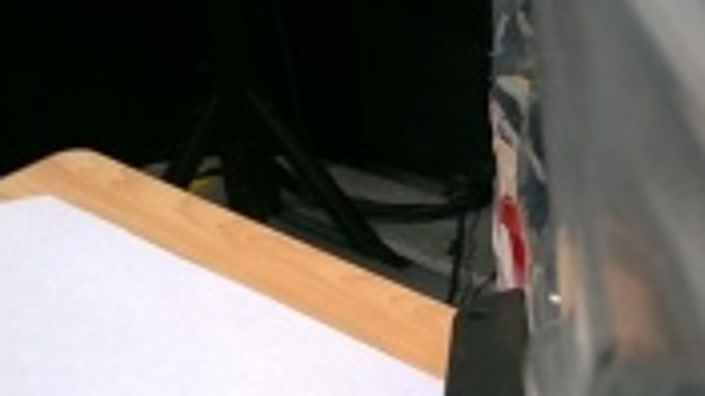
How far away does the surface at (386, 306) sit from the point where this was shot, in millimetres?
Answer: Approximately 563 millimetres.
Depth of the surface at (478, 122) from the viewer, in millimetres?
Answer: It's 1778 millimetres away.
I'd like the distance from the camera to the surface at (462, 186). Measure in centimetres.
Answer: It's 182.0 centimetres away.
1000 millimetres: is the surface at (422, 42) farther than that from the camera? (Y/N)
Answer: Y
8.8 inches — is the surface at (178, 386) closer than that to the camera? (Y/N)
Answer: N
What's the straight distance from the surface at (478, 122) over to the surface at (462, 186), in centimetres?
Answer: I'd say 13.8 centimetres.
